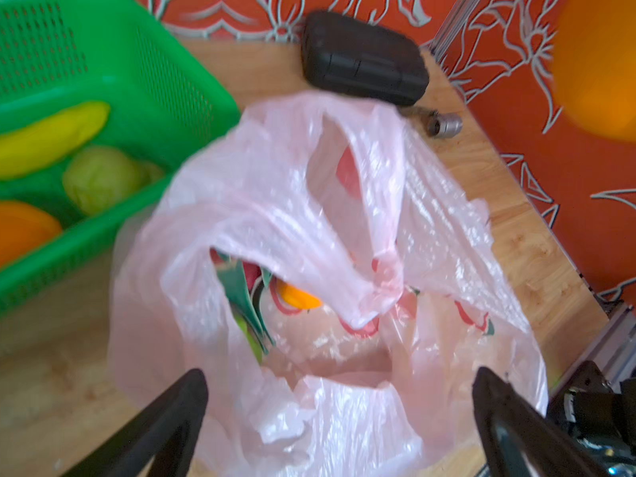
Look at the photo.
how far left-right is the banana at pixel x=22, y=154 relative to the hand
13 in left.
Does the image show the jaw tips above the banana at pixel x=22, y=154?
No.
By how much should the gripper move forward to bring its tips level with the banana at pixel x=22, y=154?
About 9 in.
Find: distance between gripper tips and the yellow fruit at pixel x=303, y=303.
About 8 in.
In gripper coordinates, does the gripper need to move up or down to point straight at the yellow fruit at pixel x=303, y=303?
Down.
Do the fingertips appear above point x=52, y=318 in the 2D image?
No.
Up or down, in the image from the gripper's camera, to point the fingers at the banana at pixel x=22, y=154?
Up.
